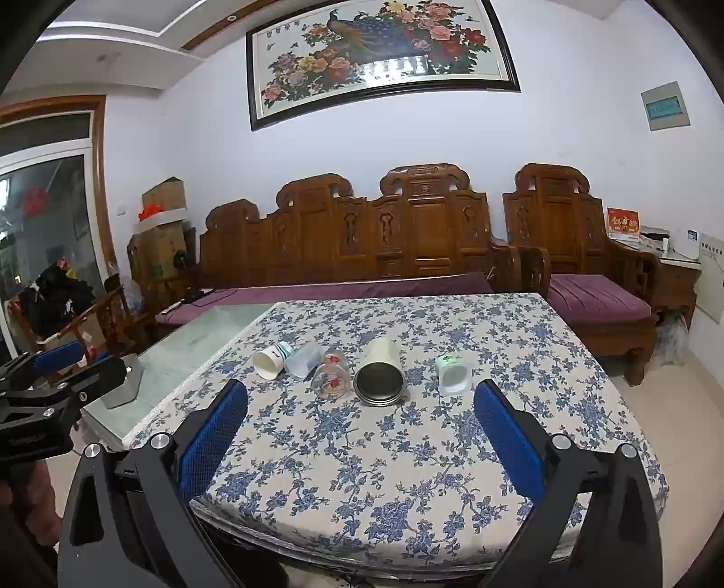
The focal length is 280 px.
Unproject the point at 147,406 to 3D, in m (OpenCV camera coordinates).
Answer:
(-0.526, 0.252, 0.505)

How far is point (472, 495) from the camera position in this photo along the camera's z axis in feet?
0.90

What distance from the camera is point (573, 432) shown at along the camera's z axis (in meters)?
0.31

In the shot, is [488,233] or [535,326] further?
[488,233]

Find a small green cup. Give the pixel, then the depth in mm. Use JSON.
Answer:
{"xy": [453, 373], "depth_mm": 463}

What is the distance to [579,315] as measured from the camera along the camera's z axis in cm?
83.9

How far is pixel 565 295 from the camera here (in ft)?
3.13

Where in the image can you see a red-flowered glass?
[333,376]

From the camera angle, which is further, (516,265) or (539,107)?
(539,107)

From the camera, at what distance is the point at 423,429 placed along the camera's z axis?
0.41 metres

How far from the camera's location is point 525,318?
2.264 feet

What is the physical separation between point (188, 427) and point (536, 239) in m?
1.71

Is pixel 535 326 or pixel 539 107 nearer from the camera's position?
pixel 535 326

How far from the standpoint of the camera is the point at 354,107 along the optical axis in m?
1.42

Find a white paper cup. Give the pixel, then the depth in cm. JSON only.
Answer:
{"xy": [270, 360], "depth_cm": 57.8}

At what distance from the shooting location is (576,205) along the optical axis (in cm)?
120.8

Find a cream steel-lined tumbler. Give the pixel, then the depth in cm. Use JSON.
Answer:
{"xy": [380, 374], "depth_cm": 47.9}

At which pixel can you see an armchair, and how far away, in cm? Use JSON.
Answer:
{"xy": [588, 253], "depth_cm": 122.2}

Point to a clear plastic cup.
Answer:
(304, 358)

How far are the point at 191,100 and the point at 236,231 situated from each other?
138.7 centimetres

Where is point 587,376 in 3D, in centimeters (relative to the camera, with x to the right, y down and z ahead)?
(46.3, 14.6, 41.7)

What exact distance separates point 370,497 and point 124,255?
2.54 m

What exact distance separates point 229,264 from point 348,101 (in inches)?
56.34
